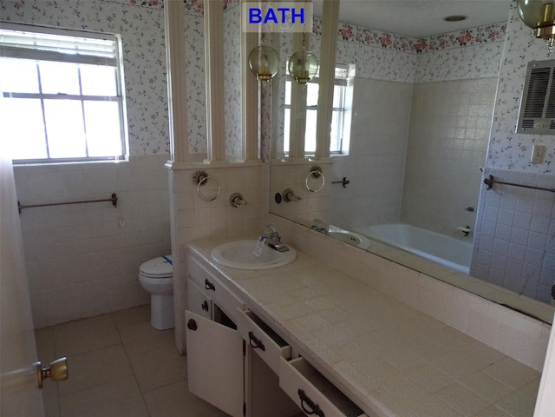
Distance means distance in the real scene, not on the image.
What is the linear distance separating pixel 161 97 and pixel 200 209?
112 cm

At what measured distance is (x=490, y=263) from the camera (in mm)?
1268

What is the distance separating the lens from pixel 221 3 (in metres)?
2.09

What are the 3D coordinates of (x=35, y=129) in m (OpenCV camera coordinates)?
(-1.70, -0.56, 2.54)

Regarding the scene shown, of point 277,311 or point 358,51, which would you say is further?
point 358,51

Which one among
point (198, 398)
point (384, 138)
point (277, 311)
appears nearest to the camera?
point (277, 311)

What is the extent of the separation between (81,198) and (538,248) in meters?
2.75

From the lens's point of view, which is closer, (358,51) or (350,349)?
(350,349)

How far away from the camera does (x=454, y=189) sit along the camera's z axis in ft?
4.69

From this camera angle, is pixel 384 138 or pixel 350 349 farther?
pixel 384 138

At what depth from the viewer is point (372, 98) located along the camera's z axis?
177cm

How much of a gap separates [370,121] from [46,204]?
89.5 inches

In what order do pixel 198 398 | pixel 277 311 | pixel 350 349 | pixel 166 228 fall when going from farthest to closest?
1. pixel 166 228
2. pixel 198 398
3. pixel 277 311
4. pixel 350 349

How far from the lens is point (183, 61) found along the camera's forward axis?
6.67 feet

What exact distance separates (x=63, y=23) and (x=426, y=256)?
8.70ft

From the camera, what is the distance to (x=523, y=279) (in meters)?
1.17

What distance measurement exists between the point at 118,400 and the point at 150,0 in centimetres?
263

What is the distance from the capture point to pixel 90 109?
2.69 metres

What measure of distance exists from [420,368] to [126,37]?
2.74 metres

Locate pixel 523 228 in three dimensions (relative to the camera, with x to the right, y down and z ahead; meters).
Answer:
(0.81, 0.06, 1.19)

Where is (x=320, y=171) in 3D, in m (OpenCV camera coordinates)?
(0.24, -0.21, 2.02)

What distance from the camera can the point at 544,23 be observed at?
1.00 metres

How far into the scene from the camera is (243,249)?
7.14 ft
